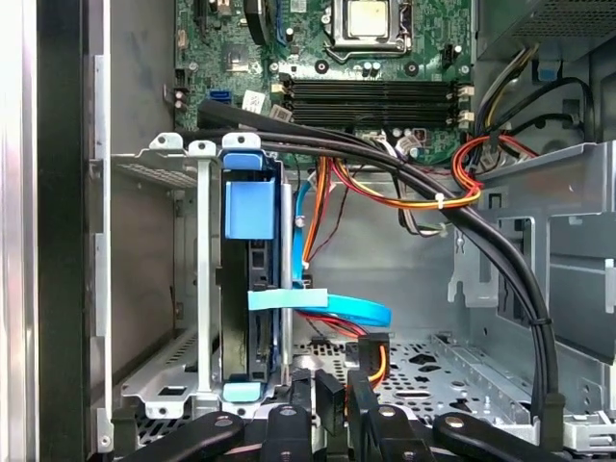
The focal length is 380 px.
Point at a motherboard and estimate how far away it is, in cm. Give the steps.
Pixel: (367, 67)
Edges: (176, 82), (471, 82)
Size in the image = 471 - 176 = 295 px
Actual size ≈ 24.1 cm
Distance from the camera = focal length · actual size / size in the image = 380 · 24.1 / 295 = 31.0 cm
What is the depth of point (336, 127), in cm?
31.1
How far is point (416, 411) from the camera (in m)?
0.205
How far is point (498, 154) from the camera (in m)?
0.314
